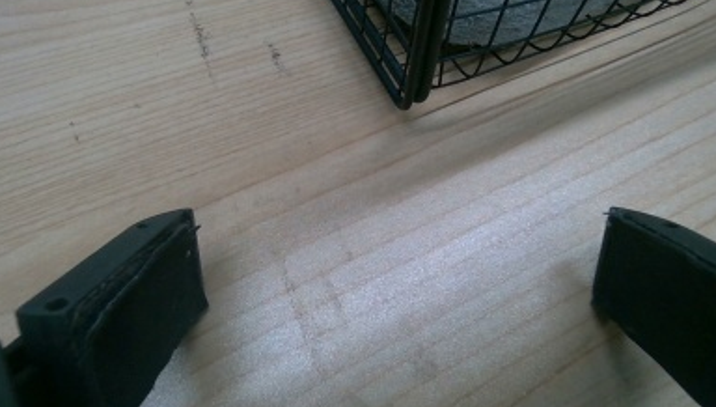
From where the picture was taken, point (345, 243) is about 10.4 centimeters away.
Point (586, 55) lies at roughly 13.2 centimeters from the camera.
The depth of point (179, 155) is 11.5 centimeters.
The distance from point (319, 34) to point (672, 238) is 11.3 centimeters.
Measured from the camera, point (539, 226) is 10.6 centimeters away.
